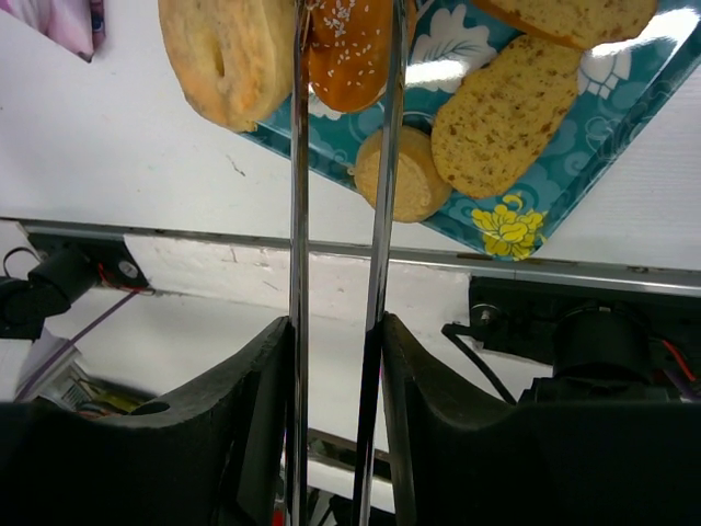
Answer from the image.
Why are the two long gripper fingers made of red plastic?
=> They aren't red plastic; the two long fingers are shiny, silver-coloured metal.
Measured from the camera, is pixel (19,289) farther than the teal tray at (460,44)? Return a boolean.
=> True
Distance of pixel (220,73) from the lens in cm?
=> 24.6
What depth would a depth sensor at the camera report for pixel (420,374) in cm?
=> 9.1
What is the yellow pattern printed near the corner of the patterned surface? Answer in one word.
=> Flower
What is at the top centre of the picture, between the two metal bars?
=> It is a shiny orange-brown bun with pale seeds on top.
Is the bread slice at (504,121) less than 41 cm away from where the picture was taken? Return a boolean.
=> True
